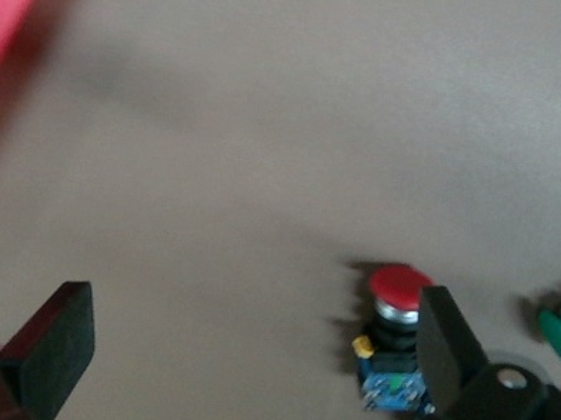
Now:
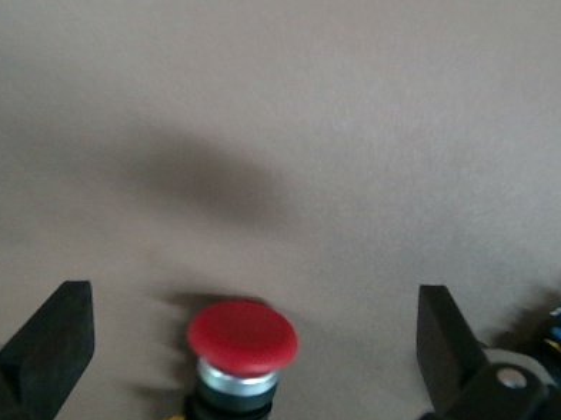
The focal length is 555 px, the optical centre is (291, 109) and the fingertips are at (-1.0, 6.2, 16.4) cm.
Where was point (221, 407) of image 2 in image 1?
[393, 329]
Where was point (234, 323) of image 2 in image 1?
[395, 279]
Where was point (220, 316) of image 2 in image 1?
[383, 276]
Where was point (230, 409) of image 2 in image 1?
[399, 330]
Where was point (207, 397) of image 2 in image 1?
[383, 323]
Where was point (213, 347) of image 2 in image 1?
[387, 294]
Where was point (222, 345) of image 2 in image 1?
[389, 292]
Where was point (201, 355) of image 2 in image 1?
[380, 298]
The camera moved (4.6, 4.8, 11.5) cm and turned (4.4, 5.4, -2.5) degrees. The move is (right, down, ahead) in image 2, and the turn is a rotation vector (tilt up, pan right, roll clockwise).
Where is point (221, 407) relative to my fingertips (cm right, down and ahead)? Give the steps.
Same point in image 1: (393, 329)
Lens distortion: small
Corrected for the turn = (393, 329) rotated by (-4.4, -5.4, 2.5) degrees = (331, 380)
Disparity in x = 331 - 221 = 110 px
Pixels from centre = 331 - 291 = 40 px
Depth = (focal length * move right - pixels from centre * move ahead) / disparity = (555 * 4.6 - 40 * 11.5) / 110 = (2553 - 460) / 110 = 2093 / 110 = 19.0 cm
Right of the camera = (x - centre x) * depth / focal length = (221 - 291) * 19.0 / 555 = -2.4 cm
Down from the camera = (y - centre y) * depth / focal length = (407 - 109) * 19.0 / 555 = 10.2 cm
From the fingertips = (right, down, depth) - fingertips = (-2.4, 10.2, 19.0) - (-1.0, 6.2, 16.4) = (-1.4, 4.0, 2.6) cm
Between the fingers? no
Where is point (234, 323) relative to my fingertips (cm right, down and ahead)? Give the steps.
Same point in image 1: (395, 279)
Lens distortion: small
Corrected for the turn = (395, 279) rotated by (-4.4, -5.4, 2.5) degrees = (335, 328)
Disparity in x = 335 - 234 = 101 px
Pixels from centre = 335 - 291 = 44 px
Depth = (focal length * move right - pixels from centre * move ahead) / disparity = (555 * 4.6 - 44 * 11.5) / 101 = (2553 - 506) / 101 = 2047 / 101 = 20.3 cm
Right of the camera = (x - centre x) * depth / focal length = (234 - 291) * 20.3 / 555 = -2.1 cm
Down from the camera = (y - centre y) * depth / focal length = (323 - 109) * 20.3 / 555 = 7.8 cm
From the fingertips = (right, down, depth) - fingertips = (-2.1, 7.8, 20.3) - (-1.0, 6.2, 16.4) = (-1.1, 1.6, 3.9) cm
Between the fingers? no
